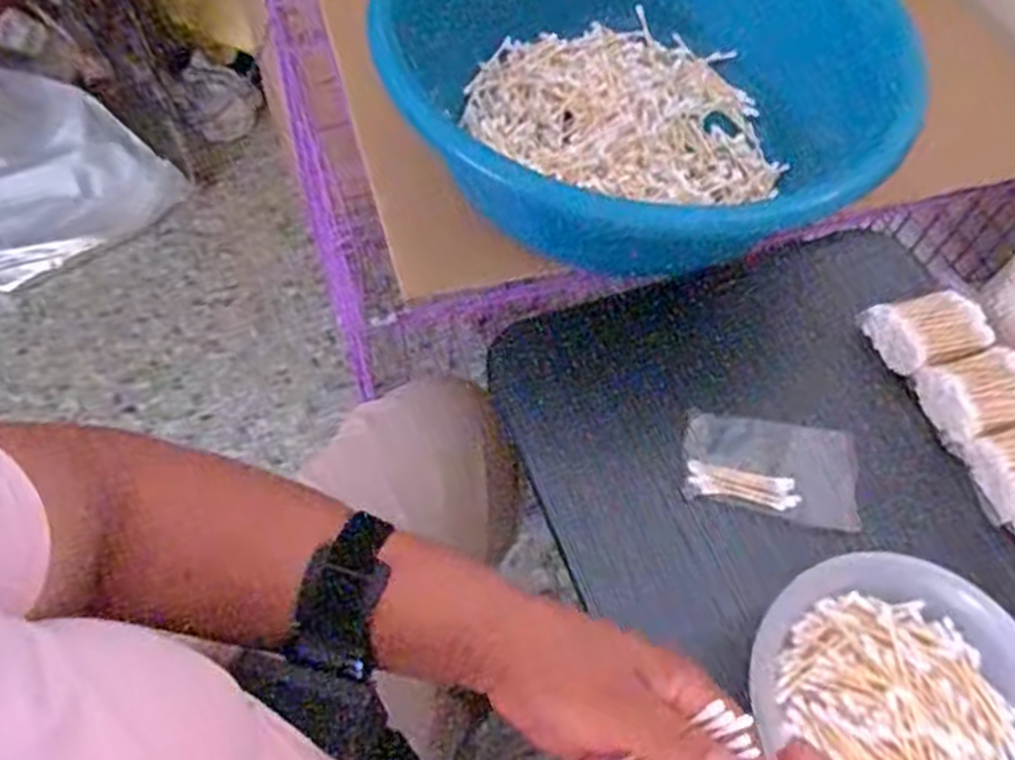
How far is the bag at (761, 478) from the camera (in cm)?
58.3
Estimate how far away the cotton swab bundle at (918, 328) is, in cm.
62.8
